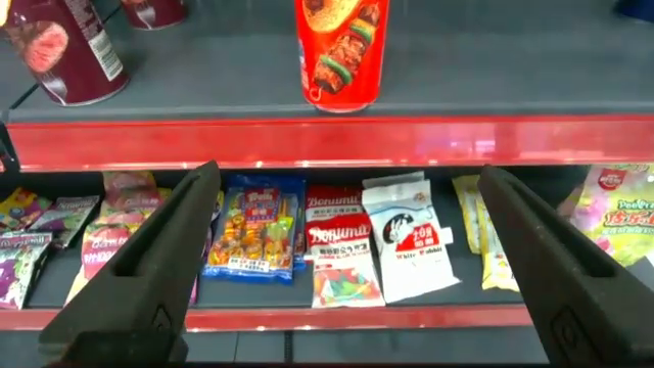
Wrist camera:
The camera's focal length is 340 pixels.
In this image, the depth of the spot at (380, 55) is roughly 24.6 cm.
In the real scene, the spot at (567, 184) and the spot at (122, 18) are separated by 86.9 cm, point to point.
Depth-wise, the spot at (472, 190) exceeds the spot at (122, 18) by 31.1 cm.
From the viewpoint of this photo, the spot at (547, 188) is 74.0 cm away.
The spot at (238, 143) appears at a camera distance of 26.8 cm.
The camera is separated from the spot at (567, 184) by 74.3 cm.
